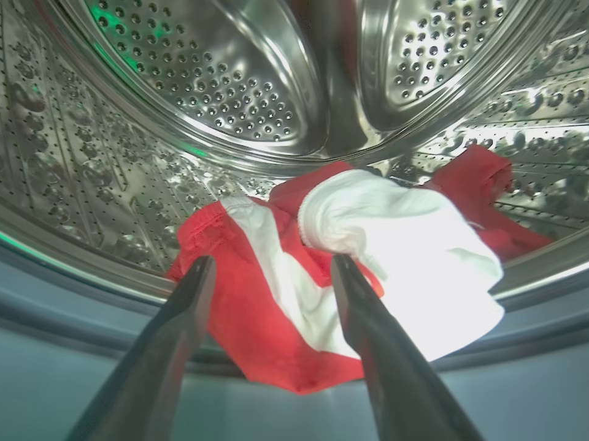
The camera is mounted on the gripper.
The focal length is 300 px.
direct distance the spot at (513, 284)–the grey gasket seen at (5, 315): 234 millimeters
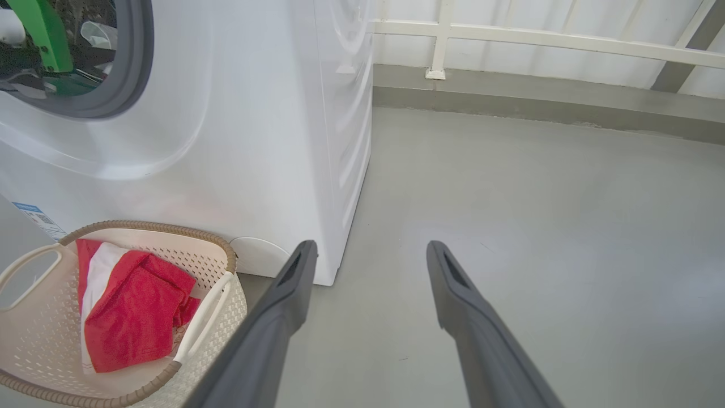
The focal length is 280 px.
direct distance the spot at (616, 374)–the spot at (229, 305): 577 millimeters
